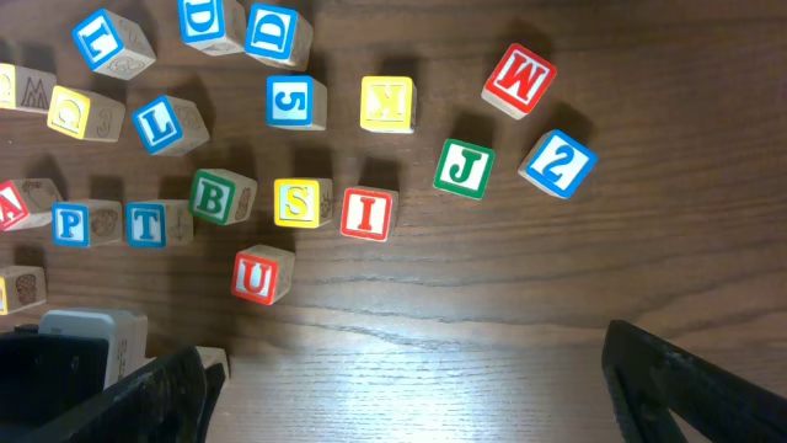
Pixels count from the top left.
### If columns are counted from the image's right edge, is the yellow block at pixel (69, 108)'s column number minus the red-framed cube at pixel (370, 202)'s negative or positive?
positive

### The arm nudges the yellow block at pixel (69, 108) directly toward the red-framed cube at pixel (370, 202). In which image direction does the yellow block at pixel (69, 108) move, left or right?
right

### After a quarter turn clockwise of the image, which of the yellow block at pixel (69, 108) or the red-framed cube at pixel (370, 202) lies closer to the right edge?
the yellow block

